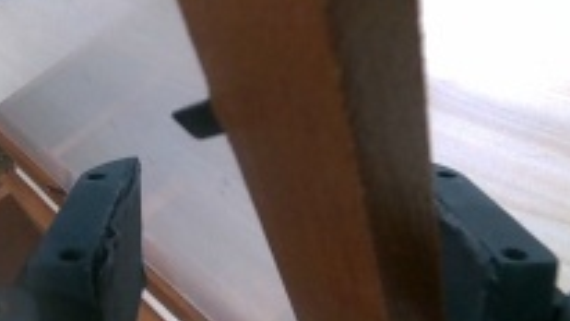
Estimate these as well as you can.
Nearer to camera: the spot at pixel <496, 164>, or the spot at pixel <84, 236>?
spot at pixel <84, 236>
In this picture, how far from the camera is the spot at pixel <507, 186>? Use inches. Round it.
10
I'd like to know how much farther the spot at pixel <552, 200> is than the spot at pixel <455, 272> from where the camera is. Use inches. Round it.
6
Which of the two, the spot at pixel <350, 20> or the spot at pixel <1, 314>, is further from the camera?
spot at pixel <1, 314>
